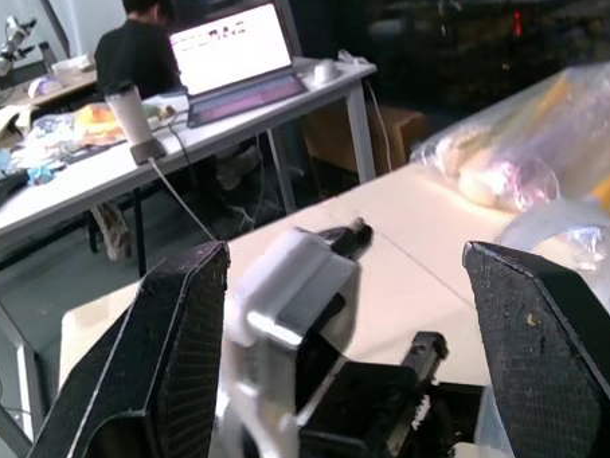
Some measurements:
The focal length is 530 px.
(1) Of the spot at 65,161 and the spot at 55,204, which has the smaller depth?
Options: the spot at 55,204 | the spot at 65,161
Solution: the spot at 55,204
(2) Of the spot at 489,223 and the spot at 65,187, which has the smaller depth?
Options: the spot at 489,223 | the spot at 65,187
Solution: the spot at 489,223
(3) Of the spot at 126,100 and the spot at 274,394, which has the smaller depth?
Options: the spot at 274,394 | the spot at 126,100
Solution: the spot at 274,394
